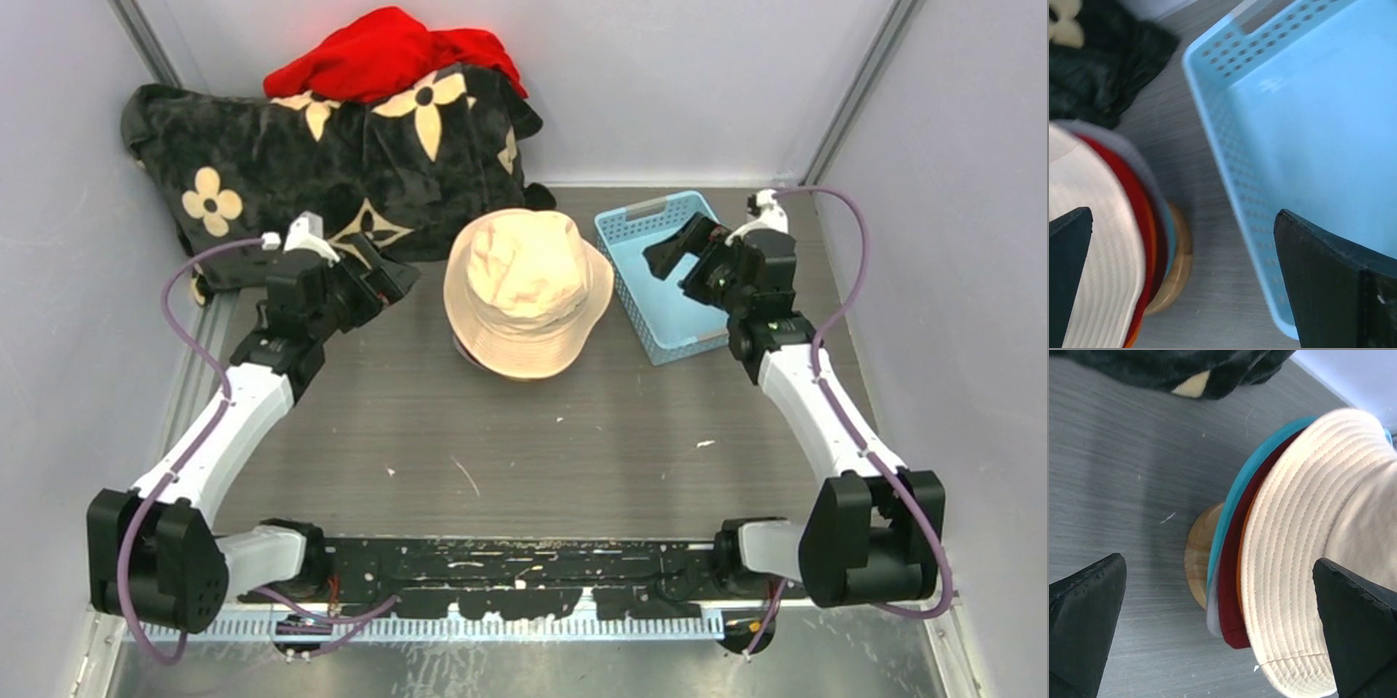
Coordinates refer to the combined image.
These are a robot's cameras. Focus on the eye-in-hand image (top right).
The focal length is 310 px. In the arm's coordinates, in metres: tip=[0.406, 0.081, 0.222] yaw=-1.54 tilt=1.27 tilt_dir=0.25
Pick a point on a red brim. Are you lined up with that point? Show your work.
Red brim: at (1136, 194)
Spot straight below the gripper: (1302, 249)
Offset right in the image ≈ -0.111 m
Offset up in the image ≈ 0.046 m
Image right, in the arm's axes = (cos(yaw), sin(yaw)) = (cos(-1.54), sin(-1.54)) = (0.031, -1.000)
Image up, in the arm's axes = (-sin(yaw), cos(yaw)) = (1.000, 0.031)
Move = offset right · image right + offset up · image up = -0.111 · (0.031, -1.000) + 0.046 · (1.000, 0.031) = (0.043, 0.112) m
Target = tip + move = (0.406, 0.081) + (0.043, 0.112) = (0.449, 0.193) m
Distance to move = √(0.043² + 0.112²) = 0.120 m
Lined up (within 0.02 m)? 0.120 ≥ 0.02, so no
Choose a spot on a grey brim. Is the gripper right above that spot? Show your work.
Grey brim: at (1131, 154)
Spot straight below the gripper: (1302, 249)
Offset right in the image ≈ -0.130 m
Offset up in the image ≈ 0.094 m
Image right, in the arm's axes = (cos(yaw), sin(yaw)) = (cos(-1.54), sin(-1.54)) = (0.031, -1.000)
Image up, in the arm's axes = (-sin(yaw), cos(yaw)) = (1.000, 0.031)
Move = offset right · image right + offset up · image up = -0.130 · (0.031, -1.000) + 0.094 · (1.000, 0.031) = (0.090, 0.133) m
Target = tip + move = (0.406, 0.081) + (0.090, 0.133) = (0.496, 0.214) m
Distance to move = √(0.090² + 0.133²) = 0.161 m
Lined up (within 0.02 m)? 0.161 ≥ 0.02, so no
